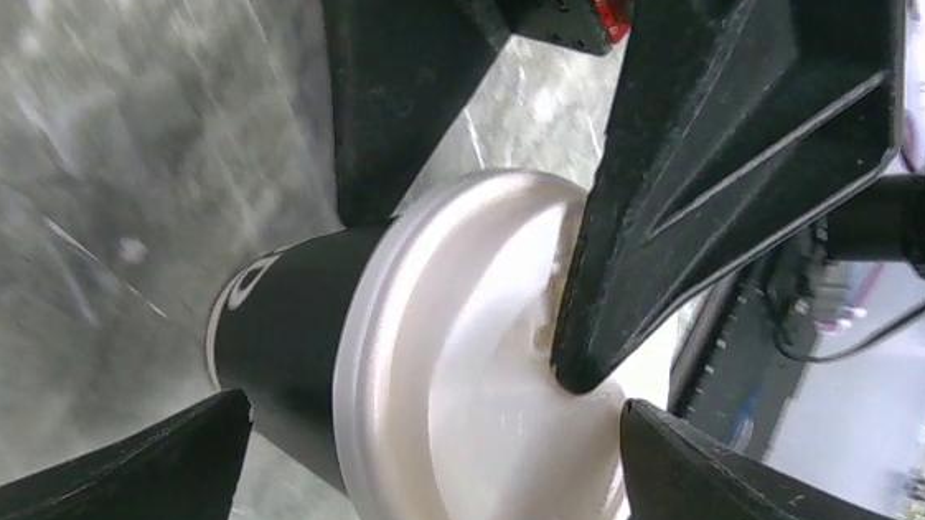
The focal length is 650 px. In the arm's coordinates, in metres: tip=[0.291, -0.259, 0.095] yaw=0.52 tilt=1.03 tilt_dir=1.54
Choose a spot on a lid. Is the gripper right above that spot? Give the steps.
Lid: pixel (482, 474)
Going straight down, the gripper lands at: (430, 411)
Error right in the picture ≈ -0.013 m (as if seen from straight overhead; perspective puts the point's pixel right of the landing spot)
Error up in the picture ≈ -0.005 m
Picture right, in the arm's axes = (cos(yaw), sin(yaw)) = (cos(0.52), sin(0.52)) = (0.868, 0.497)
Picture up, in the arm's axes = (-sin(yaw), cos(yaw)) = (-0.497, 0.868)
Move = error right × picture right + error up × picture up = -0.013 × (0.868, 0.497) + (-0.005) × (-0.497, 0.868) = (-0.009, -0.011) m
Goal = tip + move = (0.291, -0.259) + (-0.009, -0.011) = (0.282, -0.270) m
Distance to move = √((-0.009)² + (-0.011)²) = 0.014 m
Lined up (within 0.02 m)? 0.014 < 0.02, so yes
